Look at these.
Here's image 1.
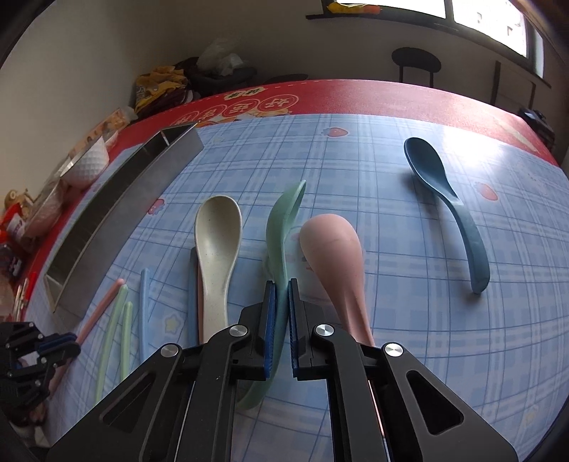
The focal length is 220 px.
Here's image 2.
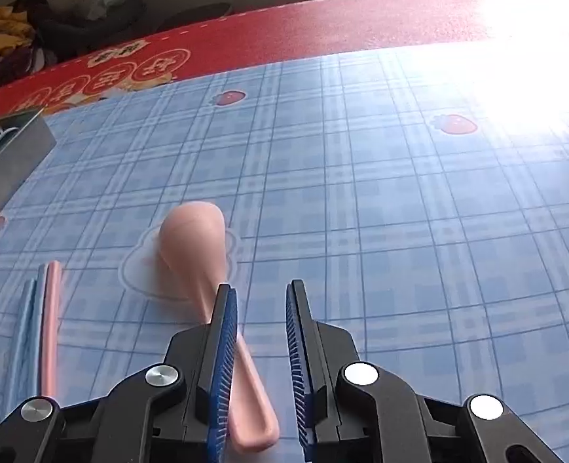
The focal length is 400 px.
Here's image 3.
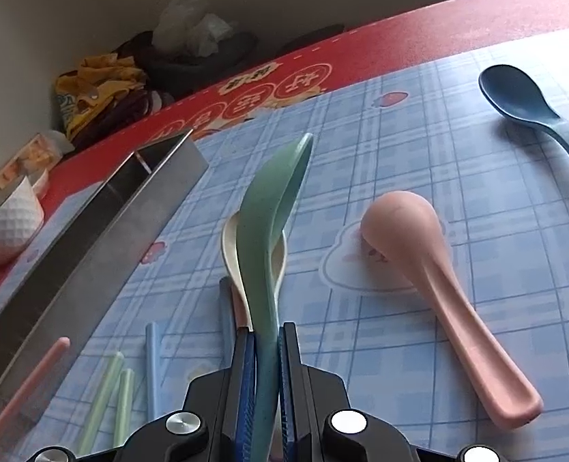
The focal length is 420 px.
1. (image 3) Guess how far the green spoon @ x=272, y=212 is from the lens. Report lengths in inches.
4.9 inches
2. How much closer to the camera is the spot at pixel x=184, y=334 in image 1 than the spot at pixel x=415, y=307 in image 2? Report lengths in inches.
1.3 inches
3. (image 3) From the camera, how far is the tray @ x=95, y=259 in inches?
10.8 inches
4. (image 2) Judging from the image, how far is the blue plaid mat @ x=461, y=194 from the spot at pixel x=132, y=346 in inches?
7.0 inches
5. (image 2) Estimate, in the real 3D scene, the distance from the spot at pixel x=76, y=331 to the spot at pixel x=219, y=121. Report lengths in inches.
7.3 inches
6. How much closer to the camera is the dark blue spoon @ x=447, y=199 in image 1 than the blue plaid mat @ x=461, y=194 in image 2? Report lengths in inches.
2.8 inches
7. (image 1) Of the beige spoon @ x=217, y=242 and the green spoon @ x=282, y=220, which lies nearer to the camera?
the green spoon
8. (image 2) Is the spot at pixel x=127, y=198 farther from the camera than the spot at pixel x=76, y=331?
yes
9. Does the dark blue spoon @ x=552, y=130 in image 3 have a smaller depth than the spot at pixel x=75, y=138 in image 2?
yes
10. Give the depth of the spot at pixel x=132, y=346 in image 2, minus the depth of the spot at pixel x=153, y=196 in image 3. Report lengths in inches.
-6.1 inches
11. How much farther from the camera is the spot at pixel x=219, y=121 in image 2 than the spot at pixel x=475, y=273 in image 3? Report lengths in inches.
5.0 inches
